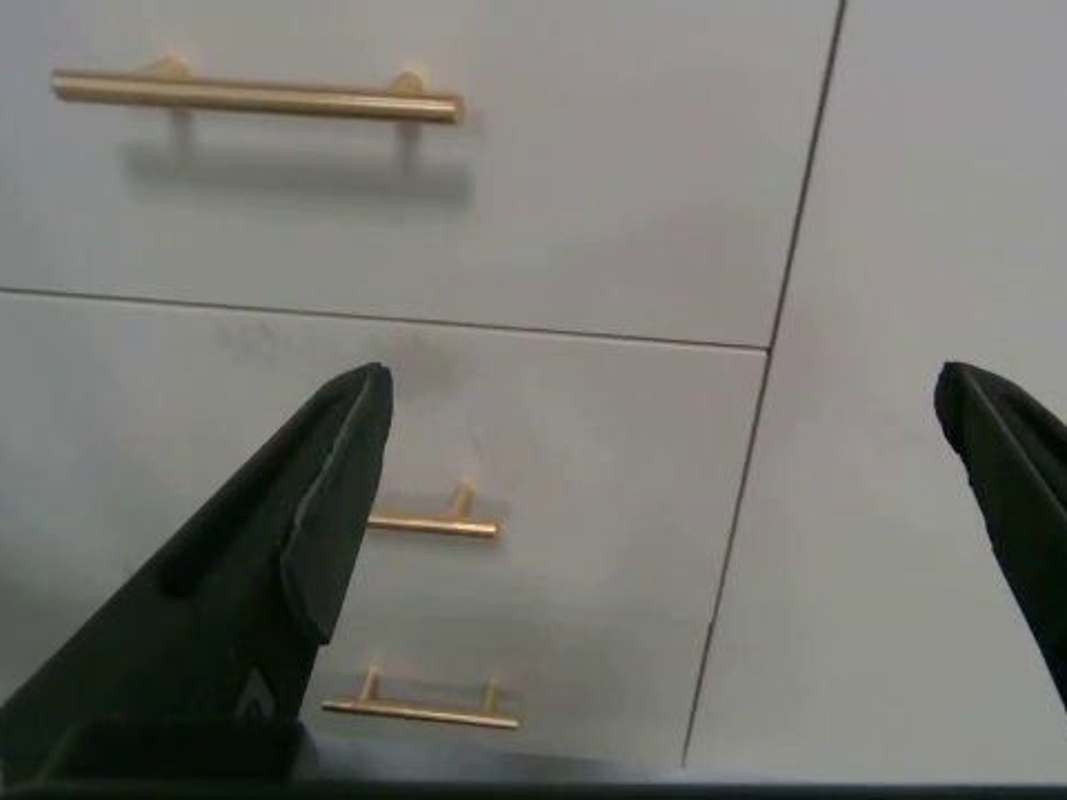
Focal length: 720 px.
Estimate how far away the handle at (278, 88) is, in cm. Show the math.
True span ≈ 14.0 cm
Opposite edges: (52, 75), (460, 99)
Span in the image = √((460 − 52)² + (99 − 75)²) = 409 px
Distance = focal length × true span ÷ span in the image = 720 × 14.0 ÷ 409 = 24.6 cm
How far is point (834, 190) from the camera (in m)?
0.280
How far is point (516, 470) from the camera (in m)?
0.396
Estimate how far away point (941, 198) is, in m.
0.279
